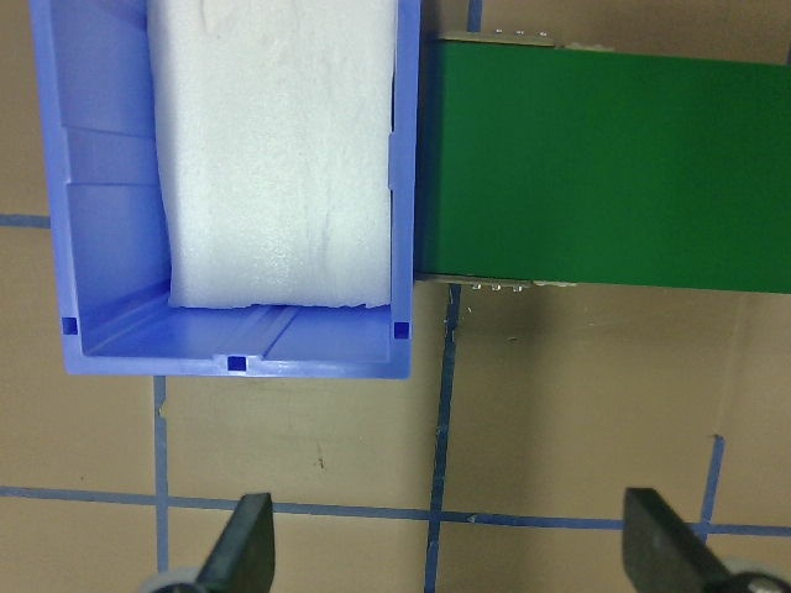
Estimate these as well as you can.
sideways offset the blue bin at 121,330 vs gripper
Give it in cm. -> Maybe 19.3 centimeters to the left.
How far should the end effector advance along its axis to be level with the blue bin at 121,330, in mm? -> Roughly 210 millimeters.
